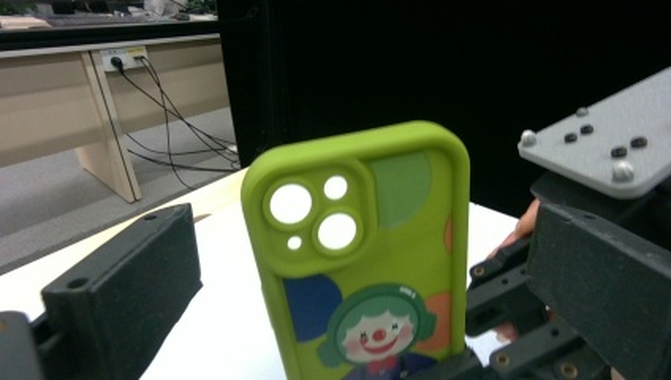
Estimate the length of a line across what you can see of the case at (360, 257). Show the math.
Real size ≈ 7.3 cm
Endpoints: (260, 276), (465, 238)
Size in pixels = √((465 − 260)² + (276 − 238)²) = 208 px
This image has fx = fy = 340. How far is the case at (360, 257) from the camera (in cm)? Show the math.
Distance = focal length × real size / size in pixels = 340 × 7.3 / 208 = 11.9 cm
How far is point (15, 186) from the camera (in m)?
1.73
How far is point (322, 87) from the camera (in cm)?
129.0
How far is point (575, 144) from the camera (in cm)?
13.1
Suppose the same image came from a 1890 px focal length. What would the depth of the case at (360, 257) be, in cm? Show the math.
Distance = focal length × real size / size in pixels = 1890 × 7.3 / 208 = 66.3 cm
